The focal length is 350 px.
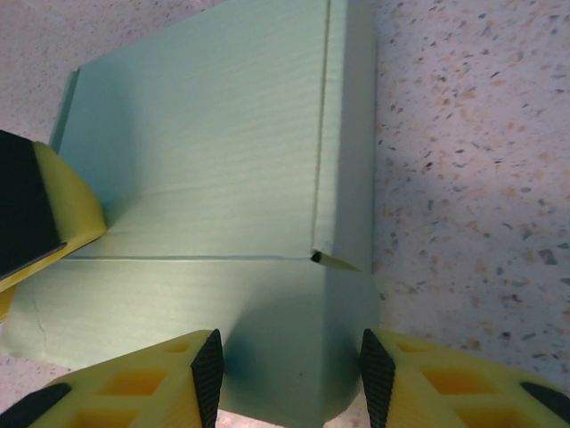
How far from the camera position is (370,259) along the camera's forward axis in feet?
0.385

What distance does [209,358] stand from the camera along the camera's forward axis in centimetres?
8.1

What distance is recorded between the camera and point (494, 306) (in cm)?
10.1

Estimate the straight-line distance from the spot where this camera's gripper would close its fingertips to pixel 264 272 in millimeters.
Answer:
21

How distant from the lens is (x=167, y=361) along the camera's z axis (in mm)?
71

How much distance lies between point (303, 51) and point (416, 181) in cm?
5.8

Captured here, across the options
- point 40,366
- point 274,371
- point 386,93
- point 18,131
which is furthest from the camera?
point 18,131

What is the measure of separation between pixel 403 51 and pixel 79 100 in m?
0.151

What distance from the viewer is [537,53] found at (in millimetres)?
114

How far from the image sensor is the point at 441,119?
123 mm

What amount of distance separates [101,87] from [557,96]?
0.179m

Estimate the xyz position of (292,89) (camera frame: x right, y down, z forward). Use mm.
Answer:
(2, -38, 105)

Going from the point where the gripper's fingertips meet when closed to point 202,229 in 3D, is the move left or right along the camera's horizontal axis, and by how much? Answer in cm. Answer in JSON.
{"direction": "left", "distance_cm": 2.7}

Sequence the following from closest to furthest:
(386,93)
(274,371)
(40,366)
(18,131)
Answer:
(274,371) → (386,93) → (40,366) → (18,131)

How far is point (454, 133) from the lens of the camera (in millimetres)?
120

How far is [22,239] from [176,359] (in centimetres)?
6.1

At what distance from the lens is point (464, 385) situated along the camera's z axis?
0.069 meters

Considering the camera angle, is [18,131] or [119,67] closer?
[119,67]

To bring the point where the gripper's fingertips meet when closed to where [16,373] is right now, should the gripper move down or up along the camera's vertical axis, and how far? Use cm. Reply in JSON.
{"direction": "down", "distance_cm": 5.6}

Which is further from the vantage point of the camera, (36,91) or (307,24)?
(36,91)

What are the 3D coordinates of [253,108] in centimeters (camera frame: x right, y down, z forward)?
(-1.0, -3.5, 11.0)

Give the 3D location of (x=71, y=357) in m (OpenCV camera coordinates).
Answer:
(-0.077, 0.050, 0.124)

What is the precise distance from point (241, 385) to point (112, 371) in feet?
0.110

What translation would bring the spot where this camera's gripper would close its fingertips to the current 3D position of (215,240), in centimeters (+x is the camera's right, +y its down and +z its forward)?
(-2.3, -2.8, 1.1)

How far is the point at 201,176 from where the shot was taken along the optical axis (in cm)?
11.4

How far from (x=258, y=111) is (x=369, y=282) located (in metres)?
0.063
